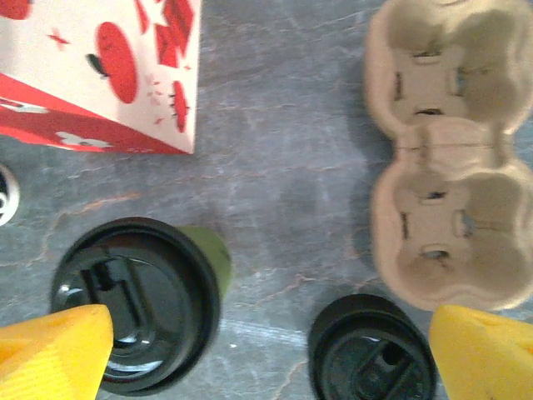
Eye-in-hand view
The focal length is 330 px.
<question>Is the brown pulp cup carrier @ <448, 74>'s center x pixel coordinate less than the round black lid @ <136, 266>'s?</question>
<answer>No.</answer>
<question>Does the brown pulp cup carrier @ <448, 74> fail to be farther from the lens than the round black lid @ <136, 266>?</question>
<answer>No.</answer>
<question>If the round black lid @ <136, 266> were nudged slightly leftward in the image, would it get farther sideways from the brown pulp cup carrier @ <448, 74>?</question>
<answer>Yes.</answer>
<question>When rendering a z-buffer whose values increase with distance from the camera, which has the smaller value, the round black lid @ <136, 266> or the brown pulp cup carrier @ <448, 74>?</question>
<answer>The round black lid.</answer>
